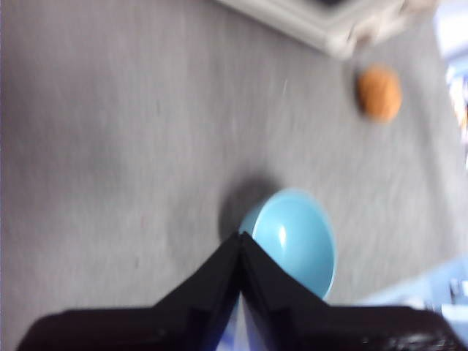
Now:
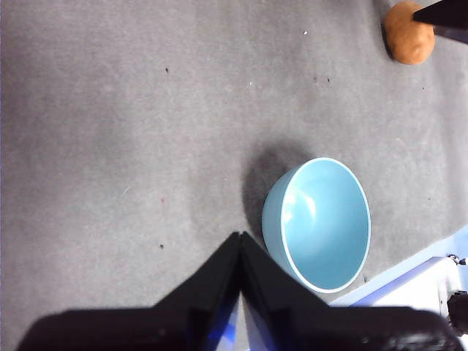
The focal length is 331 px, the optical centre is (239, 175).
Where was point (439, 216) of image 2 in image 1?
[407, 261]
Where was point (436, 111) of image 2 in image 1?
[404, 163]
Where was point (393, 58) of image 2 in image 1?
[365, 113]
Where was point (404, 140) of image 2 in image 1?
[373, 186]
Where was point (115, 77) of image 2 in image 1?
[111, 107]
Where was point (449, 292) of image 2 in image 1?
hidden
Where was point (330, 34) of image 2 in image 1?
[307, 87]
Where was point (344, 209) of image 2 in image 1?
[312, 243]
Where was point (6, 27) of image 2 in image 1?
[20, 56]
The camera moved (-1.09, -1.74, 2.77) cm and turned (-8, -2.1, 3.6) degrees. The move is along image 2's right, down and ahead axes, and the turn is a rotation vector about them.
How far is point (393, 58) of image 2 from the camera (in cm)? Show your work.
Match in image 1: (365, 113)
Lens distortion: small
Without the rotation = (365, 113) rotated by (8, 2.1, -3.6) degrees = (378, 53)
Shift in x = 378 - 393 = -15 px
Pixels from centre = 378 - 239 = 139 px
Depth = (focal length * move right - pixels from centre * move ahead) / shift = (331 * (-1.09) - 139 * 2.77) / (-15) = (-360.79 - 385.03) / (-15) = -745.82 / (-15) = 49.7 cm
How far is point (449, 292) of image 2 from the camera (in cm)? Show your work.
Match in image 1: hidden, so can't triangulate
Estimated depth: about 53.0 cm
